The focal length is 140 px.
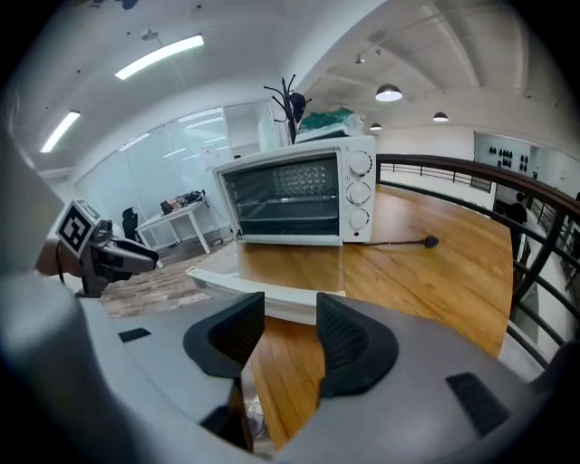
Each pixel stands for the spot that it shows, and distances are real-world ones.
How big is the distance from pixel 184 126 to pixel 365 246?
3083mm

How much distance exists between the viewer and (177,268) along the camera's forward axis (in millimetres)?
1626

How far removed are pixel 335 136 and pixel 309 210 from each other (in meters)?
0.19

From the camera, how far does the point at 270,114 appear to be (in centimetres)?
213.5

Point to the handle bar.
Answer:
(271, 304)

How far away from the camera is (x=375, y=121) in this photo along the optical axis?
4138 millimetres

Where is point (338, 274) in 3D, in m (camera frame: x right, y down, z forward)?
(0.098, 0.095, 0.268)

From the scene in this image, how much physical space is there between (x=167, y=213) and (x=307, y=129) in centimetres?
212.0

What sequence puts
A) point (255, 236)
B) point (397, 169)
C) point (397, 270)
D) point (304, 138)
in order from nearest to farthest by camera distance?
1. point (397, 270)
2. point (304, 138)
3. point (255, 236)
4. point (397, 169)

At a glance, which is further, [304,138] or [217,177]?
[217,177]

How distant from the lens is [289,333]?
18.7 centimetres

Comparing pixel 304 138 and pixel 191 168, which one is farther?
pixel 191 168

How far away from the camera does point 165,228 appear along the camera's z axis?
7.165 ft

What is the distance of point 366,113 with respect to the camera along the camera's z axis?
392.8 cm

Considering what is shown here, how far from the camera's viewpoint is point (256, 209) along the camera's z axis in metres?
0.41

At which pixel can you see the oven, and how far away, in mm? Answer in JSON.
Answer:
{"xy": [298, 198], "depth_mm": 361}

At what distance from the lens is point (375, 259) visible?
28.9cm

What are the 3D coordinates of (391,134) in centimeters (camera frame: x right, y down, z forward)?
(422.6, -395.5, 428.8)

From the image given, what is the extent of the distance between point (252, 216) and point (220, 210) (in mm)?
2426
